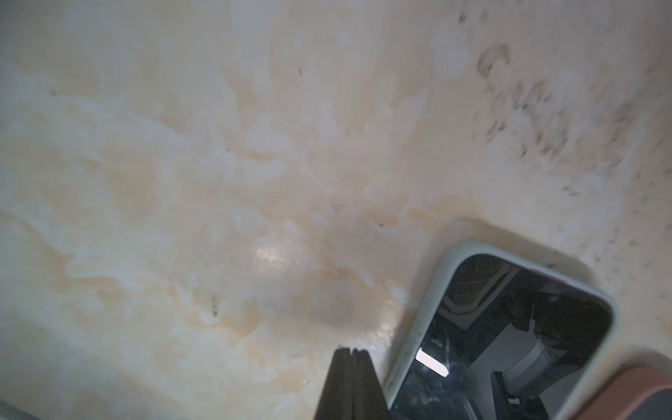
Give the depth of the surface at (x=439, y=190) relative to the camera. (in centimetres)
about 9.5 cm

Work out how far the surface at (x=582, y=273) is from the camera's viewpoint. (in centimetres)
about 10.1 cm

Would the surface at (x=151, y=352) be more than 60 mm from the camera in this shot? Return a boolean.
true

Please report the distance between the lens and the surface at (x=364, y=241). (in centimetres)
about 9.9 cm

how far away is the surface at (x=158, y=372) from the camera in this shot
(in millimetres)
about 112 mm

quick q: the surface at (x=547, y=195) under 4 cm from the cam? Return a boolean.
false

